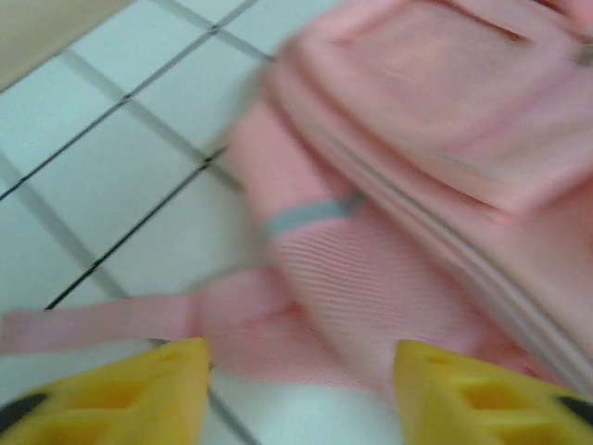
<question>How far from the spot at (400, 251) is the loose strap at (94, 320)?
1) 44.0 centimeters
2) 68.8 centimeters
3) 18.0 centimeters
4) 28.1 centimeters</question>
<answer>3</answer>
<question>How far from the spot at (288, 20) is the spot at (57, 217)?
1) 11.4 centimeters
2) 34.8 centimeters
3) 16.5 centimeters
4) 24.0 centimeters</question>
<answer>4</answer>
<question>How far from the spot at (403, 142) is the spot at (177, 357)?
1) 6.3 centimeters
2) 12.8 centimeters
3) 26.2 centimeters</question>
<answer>2</answer>
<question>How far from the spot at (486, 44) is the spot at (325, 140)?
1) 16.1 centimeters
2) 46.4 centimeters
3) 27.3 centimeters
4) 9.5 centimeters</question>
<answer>4</answer>
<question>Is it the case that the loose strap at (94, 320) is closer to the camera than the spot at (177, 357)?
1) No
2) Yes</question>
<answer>1</answer>
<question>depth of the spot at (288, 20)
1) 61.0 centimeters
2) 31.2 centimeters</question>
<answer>2</answer>
